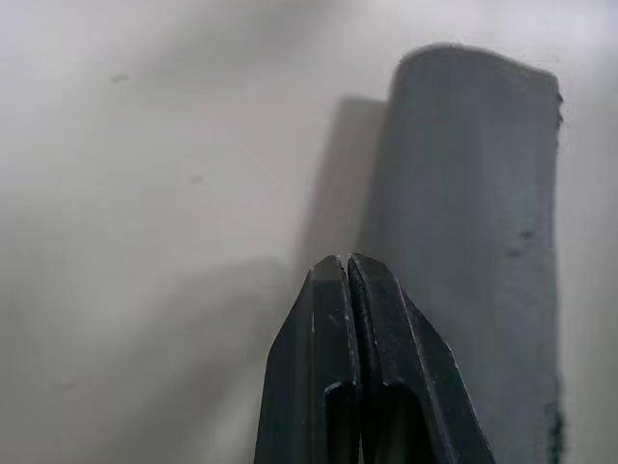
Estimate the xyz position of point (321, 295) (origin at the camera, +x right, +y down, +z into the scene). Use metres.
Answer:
(0.002, 0.012, 0.073)

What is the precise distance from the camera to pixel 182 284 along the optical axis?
4.55 inches

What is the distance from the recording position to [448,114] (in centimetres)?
12.2

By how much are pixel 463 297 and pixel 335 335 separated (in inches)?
2.00

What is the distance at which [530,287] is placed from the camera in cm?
10.6

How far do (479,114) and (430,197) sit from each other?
3.7cm

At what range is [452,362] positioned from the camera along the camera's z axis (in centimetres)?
6.4

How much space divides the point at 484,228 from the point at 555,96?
2.95 inches

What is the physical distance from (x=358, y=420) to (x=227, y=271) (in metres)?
0.071

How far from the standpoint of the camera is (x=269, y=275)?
0.401 feet

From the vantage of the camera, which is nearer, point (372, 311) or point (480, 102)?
point (372, 311)

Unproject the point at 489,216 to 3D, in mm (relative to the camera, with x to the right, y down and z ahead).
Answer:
(52, -5, 112)

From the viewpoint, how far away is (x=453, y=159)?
11.6 centimetres

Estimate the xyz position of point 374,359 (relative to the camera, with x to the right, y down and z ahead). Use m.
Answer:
(0.010, 0.020, 0.062)

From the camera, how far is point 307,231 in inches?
5.11

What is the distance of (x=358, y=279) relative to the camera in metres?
0.078

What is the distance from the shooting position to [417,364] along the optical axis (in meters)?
0.060

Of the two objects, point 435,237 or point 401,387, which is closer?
point 401,387

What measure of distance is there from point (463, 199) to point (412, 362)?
6.6 centimetres

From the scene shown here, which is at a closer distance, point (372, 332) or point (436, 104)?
point (372, 332)

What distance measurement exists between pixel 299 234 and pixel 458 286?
5.3 cm
